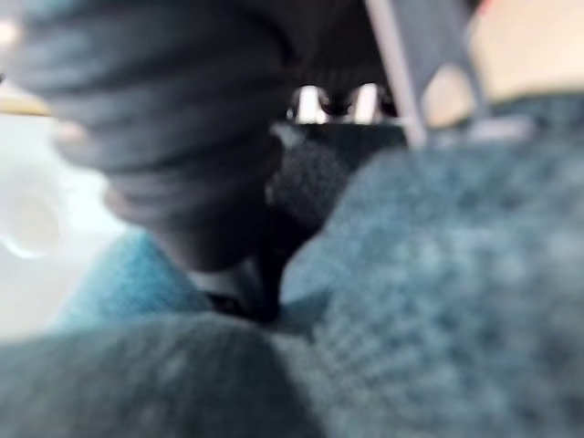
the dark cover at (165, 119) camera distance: 5cm
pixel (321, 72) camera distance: 9cm
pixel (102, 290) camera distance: 8cm
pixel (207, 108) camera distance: 5cm
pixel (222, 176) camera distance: 6cm
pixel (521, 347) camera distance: 3cm
